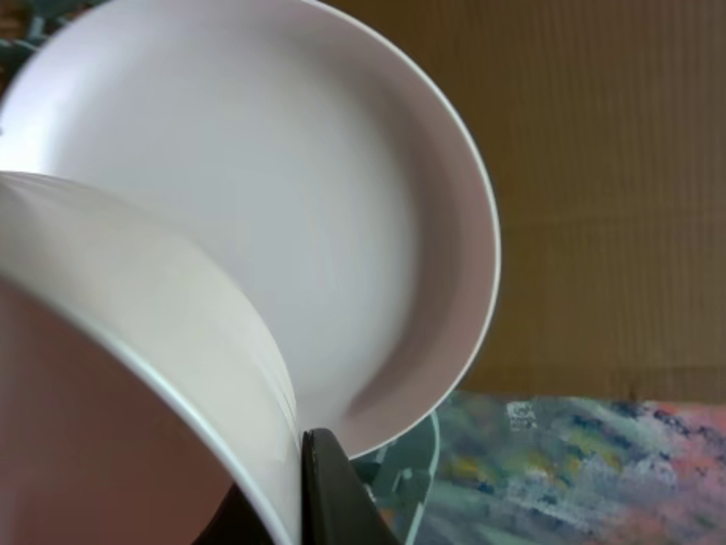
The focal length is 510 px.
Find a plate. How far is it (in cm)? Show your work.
Position in the image: (218, 103)
Opposite edges: (81, 18), (479, 346)
Size in pixels = √((479 − 81)² + (346 − 18)²) = 516 px
True size ≈ 16.5 cm
Depth = focal length × true size / size in pixels = 510 × 16.5 / 516 = 16.3 cm
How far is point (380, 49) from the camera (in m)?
0.146
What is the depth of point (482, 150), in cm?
45.5
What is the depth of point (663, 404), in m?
0.516
